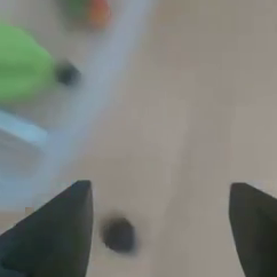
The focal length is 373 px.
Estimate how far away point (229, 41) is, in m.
0.28
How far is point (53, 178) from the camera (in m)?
0.26
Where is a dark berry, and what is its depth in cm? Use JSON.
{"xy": [120, 235], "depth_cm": 26.2}
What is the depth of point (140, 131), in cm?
26.7
